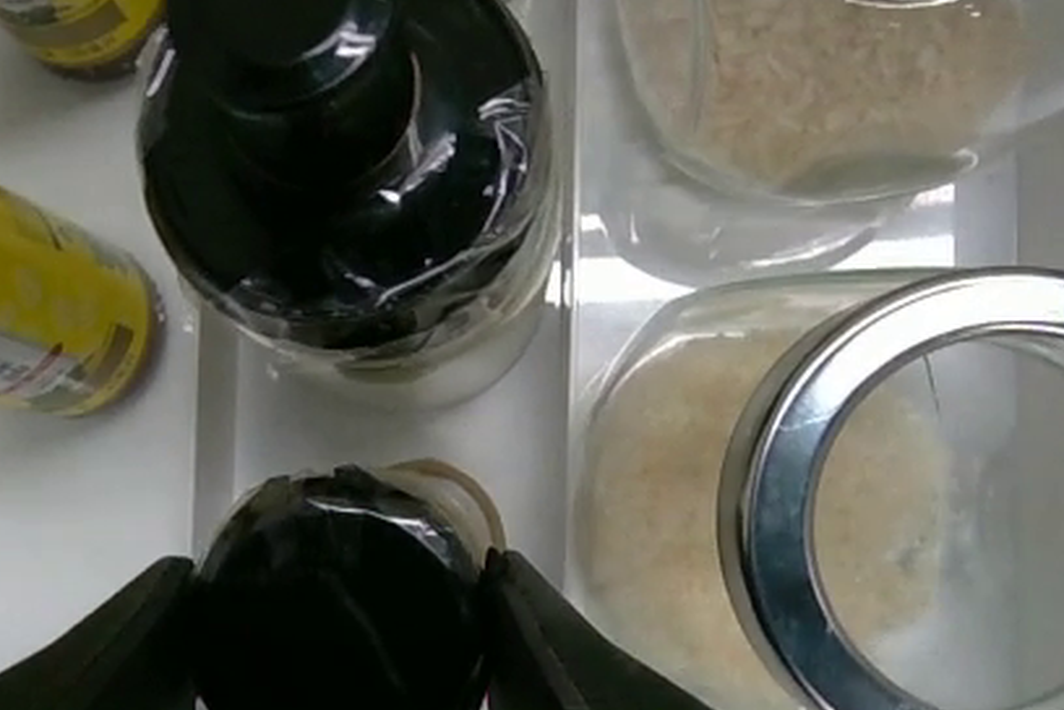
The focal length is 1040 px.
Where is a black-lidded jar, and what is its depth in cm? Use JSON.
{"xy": [342, 129], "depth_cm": 11.6}
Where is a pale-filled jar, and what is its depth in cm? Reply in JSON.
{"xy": [893, 507], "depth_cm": 23.1}
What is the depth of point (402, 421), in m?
0.245
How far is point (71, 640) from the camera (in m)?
0.108
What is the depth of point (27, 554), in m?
0.255
